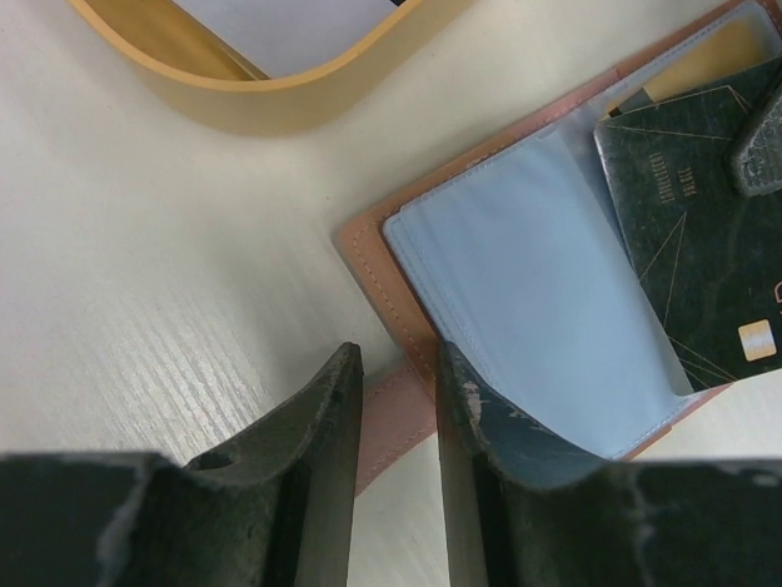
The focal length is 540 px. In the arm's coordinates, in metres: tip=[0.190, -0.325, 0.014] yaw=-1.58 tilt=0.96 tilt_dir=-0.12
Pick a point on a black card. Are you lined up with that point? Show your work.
Black card: at (733, 255)
Where the gripper would land, going straight down: (395, 354)
Error right in the picture ~ 0.096 m
Error up in the picture ~ 0.027 m
Picture right, in the arm's axes = (cos(yaw), sin(yaw)) = (cos(-1.58), sin(-1.58)) = (-0.009, -1.000)
Picture up, in the arm's axes = (-sin(yaw), cos(yaw)) = (1.000, -0.009)
Move = error right * picture right + error up * picture up = 0.096 * (-0.009, -1.000) + 0.027 * (1.000, -0.009) = (0.026, -0.096) m
New position = tip + move = (0.190, -0.325) + (0.026, -0.096) = (0.216, -0.421) m
Length of the move = sqrt(0.026**2 + (-0.096)**2) = 0.099 m
Lined up (within 0.02 m)? 0.099 >= 0.02, so no
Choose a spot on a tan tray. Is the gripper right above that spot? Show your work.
Tan tray: at (292, 102)
Where the gripper would land, going straight down: (395, 354)
Error right in the picture ~ -0.028 m
Error up in the picture ~ 0.059 m
Picture right, in the arm's axes = (cos(yaw), sin(yaw)) = (cos(-1.58), sin(-1.58)) = (-0.009, -1.000)
Picture up, in the arm's axes = (-sin(yaw), cos(yaw)) = (1.000, -0.009)
Move = error right * picture right + error up * picture up = -0.028 * (-0.009, -1.000) + 0.059 * (1.000, -0.009) = (0.059, 0.027) m
New position = tip + move = (0.190, -0.325) + (0.059, 0.027) = (0.249, -0.298) m
Length of the move = sqrt(0.059**2 + 0.027**2) = 0.065 m
Lined up (within 0.02 m)? 0.065 >= 0.02, so no
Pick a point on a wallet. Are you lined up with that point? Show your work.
Wallet: at (487, 258)
Where the gripper would land, going straight down: (395, 354)
Error right in the picture ~ 0.026 m
Error up in the picture ~ 0.027 m
Picture right, in the arm's axes = (cos(yaw), sin(yaw)) = (cos(-1.58), sin(-1.58)) = (-0.009, -1.000)
Picture up, in the arm's axes = (-sin(yaw), cos(yaw)) = (1.000, -0.009)
Move = error right * picture right + error up * picture up = 0.026 * (-0.009, -1.000) + 0.027 * (1.000, -0.009) = (0.027, -0.026) m
New position = tip + move = (0.190, -0.325) + (0.027, -0.026) = (0.217, -0.351) m
Length of the move = sqrt(0.027**2 + (-0.026)**2) = 0.037 m
Lined up (within 0.02 m)? 0.037 >= 0.02, so no
